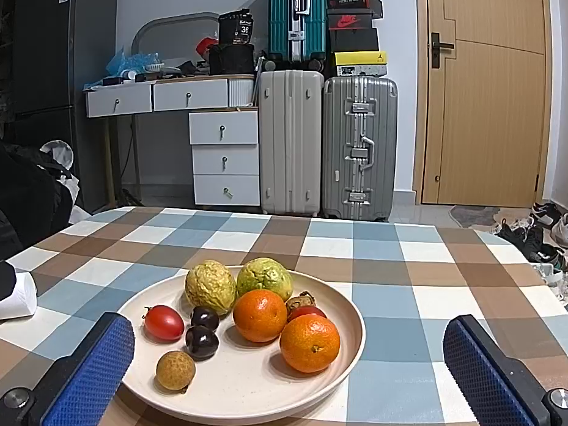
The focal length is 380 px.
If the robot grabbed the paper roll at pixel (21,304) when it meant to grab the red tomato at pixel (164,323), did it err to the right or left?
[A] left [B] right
A
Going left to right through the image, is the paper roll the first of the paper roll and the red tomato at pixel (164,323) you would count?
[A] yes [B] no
A
